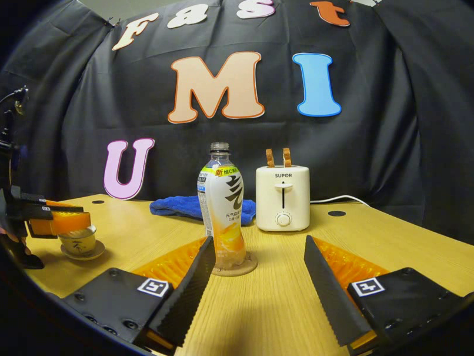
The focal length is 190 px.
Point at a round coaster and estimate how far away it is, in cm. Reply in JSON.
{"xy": [247, 266], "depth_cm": 23.9}
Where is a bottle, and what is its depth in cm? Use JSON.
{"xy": [219, 180], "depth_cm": 22.0}
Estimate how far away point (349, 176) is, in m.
0.620
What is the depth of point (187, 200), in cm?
50.9
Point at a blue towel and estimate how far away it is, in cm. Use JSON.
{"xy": [177, 205], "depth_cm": 45.5}
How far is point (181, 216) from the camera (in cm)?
48.0
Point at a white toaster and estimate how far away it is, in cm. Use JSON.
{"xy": [281, 182], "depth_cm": 38.7}
